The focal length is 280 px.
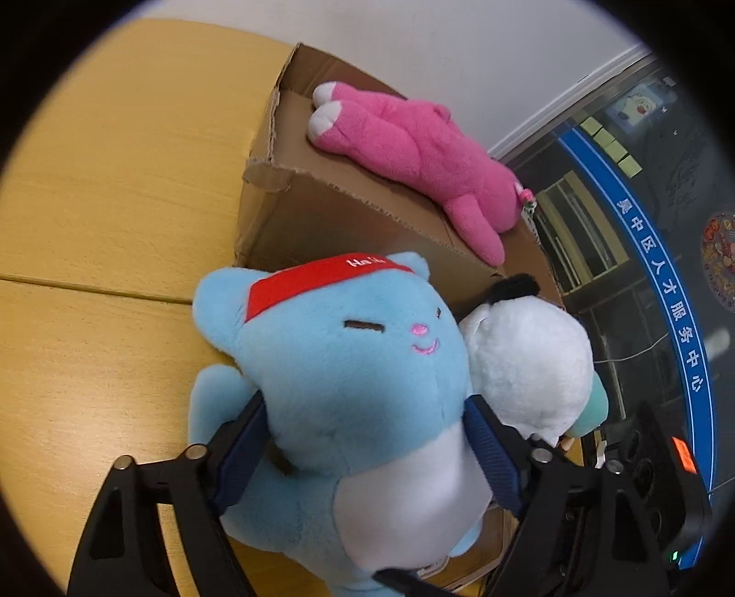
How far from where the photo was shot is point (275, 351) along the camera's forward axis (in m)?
0.091

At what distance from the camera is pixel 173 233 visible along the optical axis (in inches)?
5.68

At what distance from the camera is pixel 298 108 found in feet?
0.913

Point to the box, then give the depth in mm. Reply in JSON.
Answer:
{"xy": [322, 216], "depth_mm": 121}

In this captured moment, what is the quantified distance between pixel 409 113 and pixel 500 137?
86.2cm

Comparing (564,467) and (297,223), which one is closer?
(564,467)

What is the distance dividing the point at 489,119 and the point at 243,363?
109.4 centimetres

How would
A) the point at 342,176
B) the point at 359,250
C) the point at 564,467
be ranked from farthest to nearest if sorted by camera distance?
the point at 342,176 → the point at 359,250 → the point at 564,467

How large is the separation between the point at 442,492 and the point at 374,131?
31.3 cm

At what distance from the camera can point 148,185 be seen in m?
0.139

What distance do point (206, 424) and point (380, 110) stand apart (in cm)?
35.2

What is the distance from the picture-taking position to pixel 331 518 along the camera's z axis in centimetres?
8.3

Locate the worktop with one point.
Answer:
(110, 193)

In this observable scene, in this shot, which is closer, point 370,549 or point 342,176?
point 370,549

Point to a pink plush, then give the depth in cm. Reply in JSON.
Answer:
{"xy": [414, 152], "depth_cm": 27.5}

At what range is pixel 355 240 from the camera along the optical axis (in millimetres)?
141

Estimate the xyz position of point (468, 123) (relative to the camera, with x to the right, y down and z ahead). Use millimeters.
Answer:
(353, -688, 780)

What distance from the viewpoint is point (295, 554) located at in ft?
0.279

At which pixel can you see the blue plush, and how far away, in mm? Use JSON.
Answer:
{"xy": [349, 381], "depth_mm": 88}

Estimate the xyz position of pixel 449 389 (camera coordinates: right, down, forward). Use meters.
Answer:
(0.030, 0.027, 0.100)

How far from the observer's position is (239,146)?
0.205 metres
